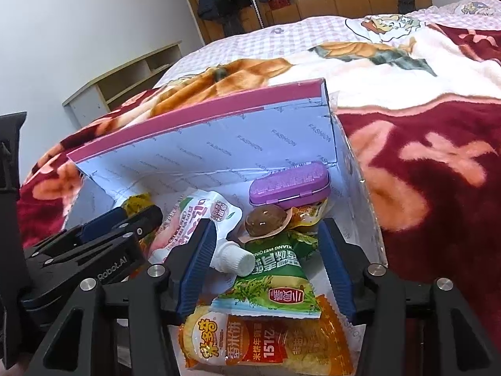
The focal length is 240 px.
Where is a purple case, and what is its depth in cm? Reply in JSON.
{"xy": [289, 184], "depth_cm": 16.0}
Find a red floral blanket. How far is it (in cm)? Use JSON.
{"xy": [464, 192], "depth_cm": 12.5}
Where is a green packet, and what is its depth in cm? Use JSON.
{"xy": [276, 275], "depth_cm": 11.0}
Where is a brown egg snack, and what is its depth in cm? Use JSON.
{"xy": [266, 218], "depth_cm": 14.4}
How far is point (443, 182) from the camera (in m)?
0.14
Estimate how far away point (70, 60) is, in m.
1.18
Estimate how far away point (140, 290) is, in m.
0.06
